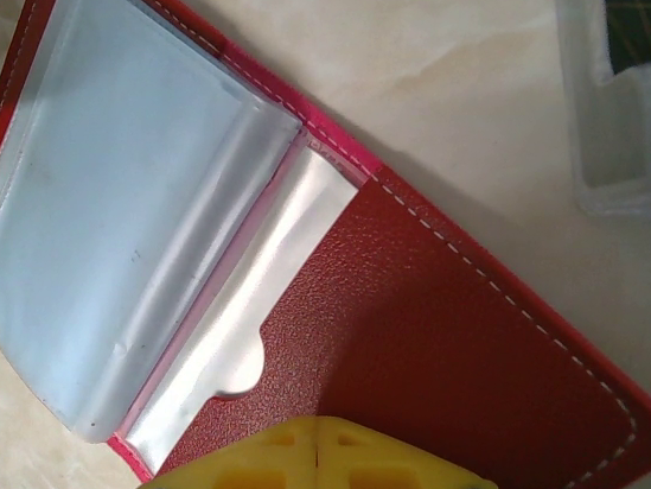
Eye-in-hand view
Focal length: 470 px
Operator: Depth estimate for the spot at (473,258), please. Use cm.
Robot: 7.6 centimetres
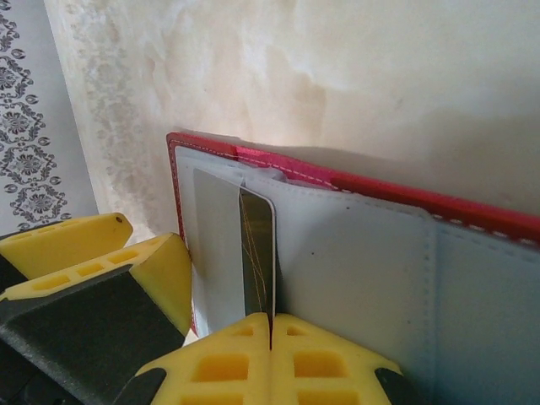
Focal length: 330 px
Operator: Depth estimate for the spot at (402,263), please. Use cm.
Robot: 6.2 centimetres
